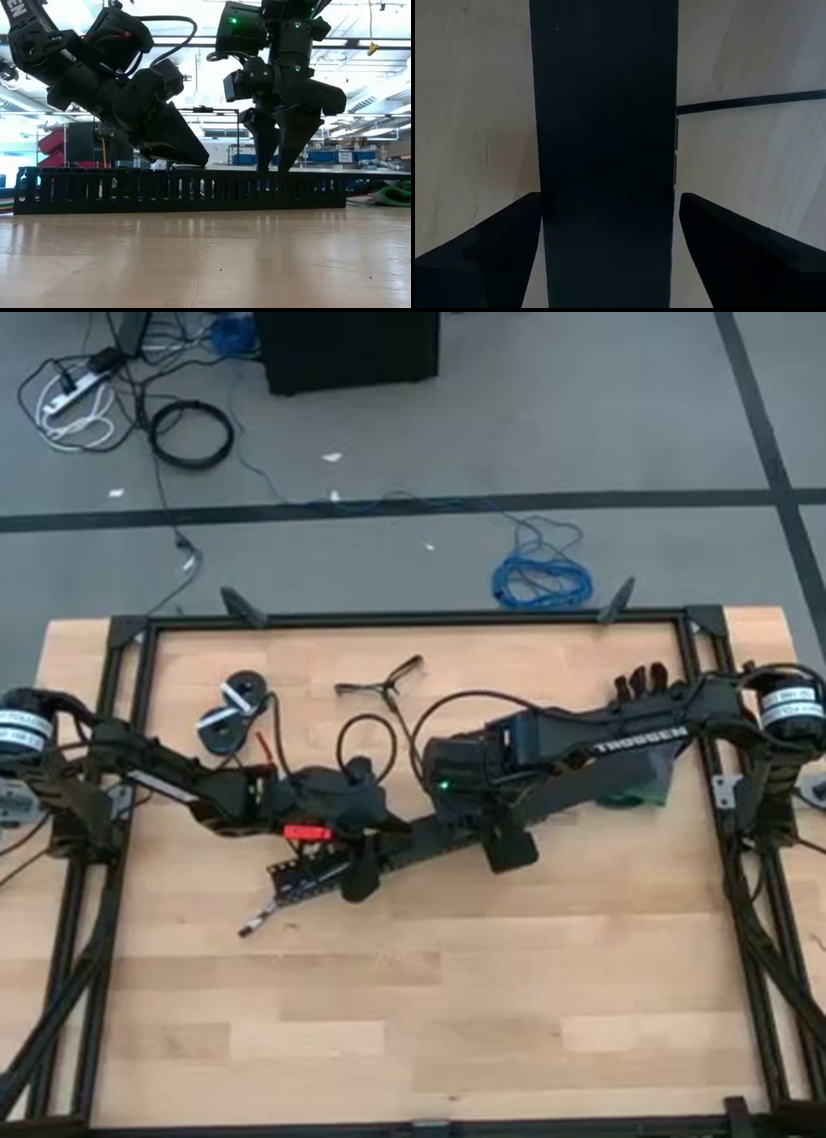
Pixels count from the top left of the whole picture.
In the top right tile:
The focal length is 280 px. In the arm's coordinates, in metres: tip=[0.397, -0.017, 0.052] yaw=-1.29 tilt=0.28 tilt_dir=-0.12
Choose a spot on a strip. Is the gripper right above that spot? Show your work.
Strip: at (602, 128)
Spot straight below the gripper: (612, 202)
Gap right in the image ≈ -0.005 m
Gap up in the image ≈ 0.030 m
Image right, in the arm's axes = (cos(yaw), sin(yaw)) = (cos(-1.29), sin(-1.29)) = (0.277, -0.961)
Image up, in the arm's axes = (-sin(yaw), cos(yaw)) = (0.961, 0.277)
Move = gap right * image right + gap up * image up = -0.005 * (0.277, -0.961) + 0.030 * (0.961, 0.277) = (0.027, 0.013) m
Goal = tip + move = (0.397, -0.017) + (0.027, 0.013) = (0.424, -0.004) m
Length of the move = sqrt(0.027^2 + 0.013^2) = 0.030 m
Lined up (within 0.02 m)? 0.030 >= 0.02, so no
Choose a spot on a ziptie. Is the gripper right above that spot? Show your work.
Ziptie: at (761, 98)
Spot straight below the gripper: (612, 202)
Gap right in the image ≈ 0.093 m
Gap up in the image ≈ 0.047 m
Image right, in the arm's axes = (cos(yaw), sin(yaw)) = (cos(-1.29), sin(-1.29)) = (0.277, -0.961)
Image up, in the arm's axes = (-sin(yaw), cos(yaw)) = (0.961, 0.277)
Move = gap right * image right + gap up * image up = 0.093 * (0.277, -0.961) + 0.047 * (0.961, 0.277) = (0.071, -0.076) m
Goal = tip + move = (0.397, -0.017) + (0.071, -0.076) = (0.468, -0.093) m
Length of the move = sqrt(0.071^2 + (-0.076)^2) = 0.104 m
Lined up (within 0.02 m)? 0.104 >= 0.02, so no
